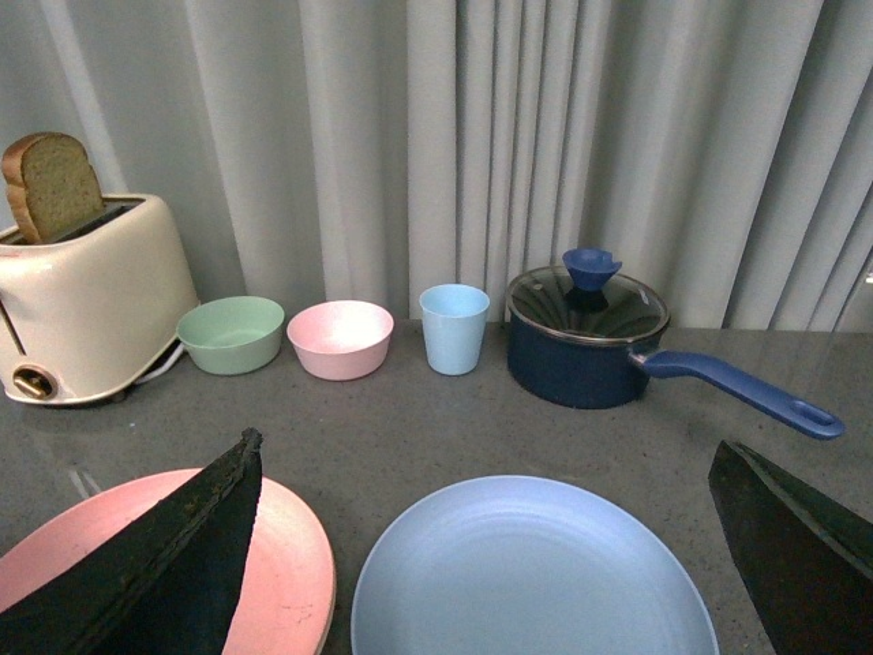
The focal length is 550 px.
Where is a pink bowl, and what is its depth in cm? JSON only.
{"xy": [341, 337], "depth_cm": 65.6}
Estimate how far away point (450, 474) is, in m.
0.478
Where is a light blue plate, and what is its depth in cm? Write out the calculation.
Location: (505, 565)
Edge pixels: (364, 565), (681, 565)
Apparent size = 681 - 364 = 317 px
Physical size ≈ 21.3 cm
Distance from the camera = focal length * physical size / apparent size = 550 * 21.3 / 317 = 37.0 cm
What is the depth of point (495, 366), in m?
0.623
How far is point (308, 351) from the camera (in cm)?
57.1
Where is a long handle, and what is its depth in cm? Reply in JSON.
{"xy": [786, 408], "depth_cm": 41.4}
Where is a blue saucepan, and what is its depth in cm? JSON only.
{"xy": [587, 324], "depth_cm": 53.3}
